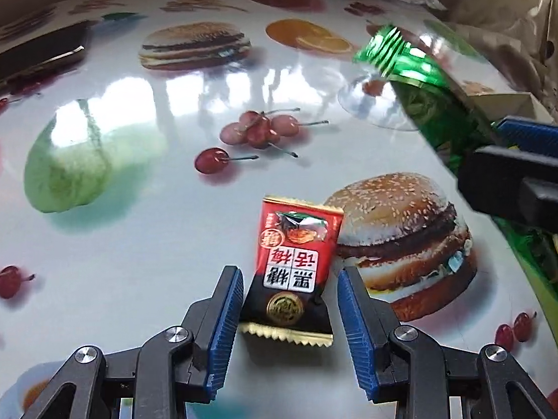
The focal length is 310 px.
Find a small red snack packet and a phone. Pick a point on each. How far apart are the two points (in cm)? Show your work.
Small red snack packet: at (285, 307), depth ~ 11.4 cm
Phone: at (53, 51), depth ~ 19.1 cm
Offset in the image plane ~ 26.6 cm
Depth offset = 19.1 - 11.4 = 7.7 cm
Distance = sqrt(offset in the image plane**2 + depth offset**2) = sqrt(26.6**2 + 7.7**2) = 27.7 cm
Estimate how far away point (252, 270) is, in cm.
13.3
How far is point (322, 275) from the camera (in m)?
0.121
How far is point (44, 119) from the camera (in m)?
0.160
